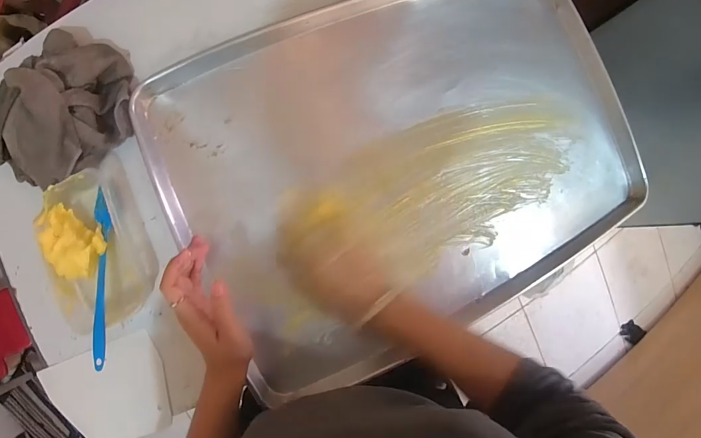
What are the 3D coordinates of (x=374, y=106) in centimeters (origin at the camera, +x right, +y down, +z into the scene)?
(2.7, -12.7, 45.2)

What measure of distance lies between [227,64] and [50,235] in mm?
278

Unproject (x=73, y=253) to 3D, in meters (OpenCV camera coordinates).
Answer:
(-0.284, 0.040, 0.349)

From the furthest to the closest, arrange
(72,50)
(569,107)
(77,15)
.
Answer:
1. (569,107)
2. (77,15)
3. (72,50)

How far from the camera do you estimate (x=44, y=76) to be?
0.305 meters

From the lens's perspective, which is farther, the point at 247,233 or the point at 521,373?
the point at 247,233

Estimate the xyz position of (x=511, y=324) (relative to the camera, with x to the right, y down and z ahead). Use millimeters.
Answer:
(564, 379, 1330)

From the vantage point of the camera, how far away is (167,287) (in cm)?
33.7

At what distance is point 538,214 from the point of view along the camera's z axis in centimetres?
49.3

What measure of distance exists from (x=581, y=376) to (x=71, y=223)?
5.328ft

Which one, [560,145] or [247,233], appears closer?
[247,233]

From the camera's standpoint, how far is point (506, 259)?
48.0 centimetres

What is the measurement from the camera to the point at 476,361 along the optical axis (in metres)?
0.354

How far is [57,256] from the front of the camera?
13.60 inches

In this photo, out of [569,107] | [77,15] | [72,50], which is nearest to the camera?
[72,50]

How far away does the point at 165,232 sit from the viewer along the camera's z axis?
0.413m

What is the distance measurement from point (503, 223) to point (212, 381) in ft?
1.237

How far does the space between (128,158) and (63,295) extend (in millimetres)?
178

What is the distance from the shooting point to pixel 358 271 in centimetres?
40.2

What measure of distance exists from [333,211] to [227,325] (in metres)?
0.154

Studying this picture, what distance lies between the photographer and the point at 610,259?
1386 mm

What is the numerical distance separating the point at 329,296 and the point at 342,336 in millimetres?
65
